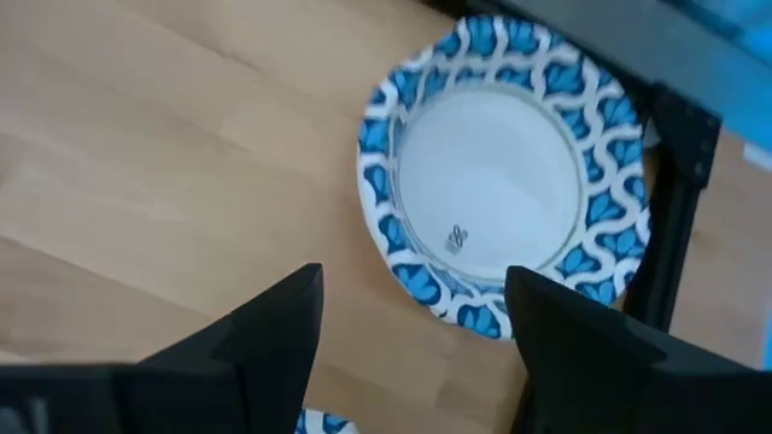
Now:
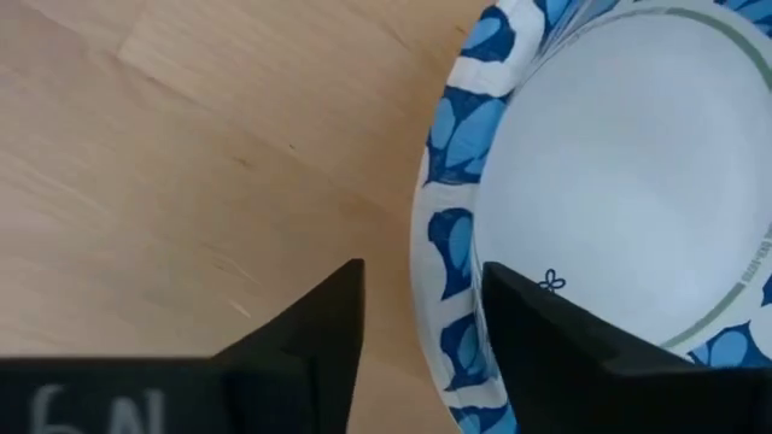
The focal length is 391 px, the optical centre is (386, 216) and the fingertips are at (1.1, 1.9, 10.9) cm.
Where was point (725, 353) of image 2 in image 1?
[572, 261]
